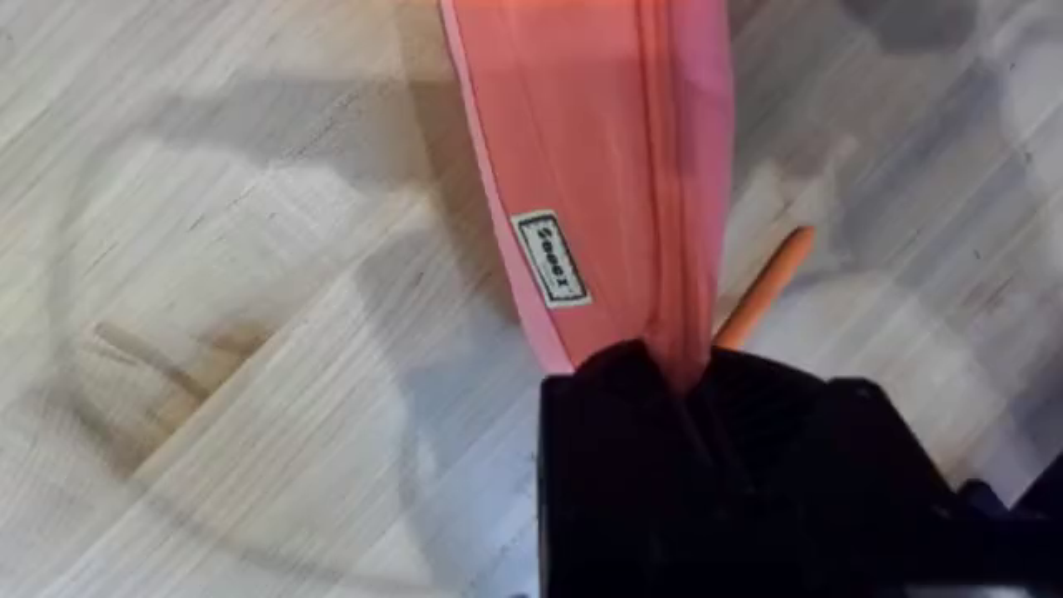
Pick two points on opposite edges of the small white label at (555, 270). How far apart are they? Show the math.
True span ≈ 3.1 cm
Edge pixels: (530, 212), (570, 304)
Span in pixels = √((570 − 530)² + (304 − 212)²) = 100 px
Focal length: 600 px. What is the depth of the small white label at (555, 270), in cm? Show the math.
Distance = focal length × true span / span in pixels = 600 × 3.1 / 100 = 18.6 cm
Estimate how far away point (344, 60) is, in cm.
22.5
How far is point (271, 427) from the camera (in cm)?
24.0
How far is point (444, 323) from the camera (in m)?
0.25
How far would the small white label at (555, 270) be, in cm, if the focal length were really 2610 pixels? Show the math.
Distance = focal length × true span / span in pixels = 2610 × 3.1 / 100 = 80.9 cm
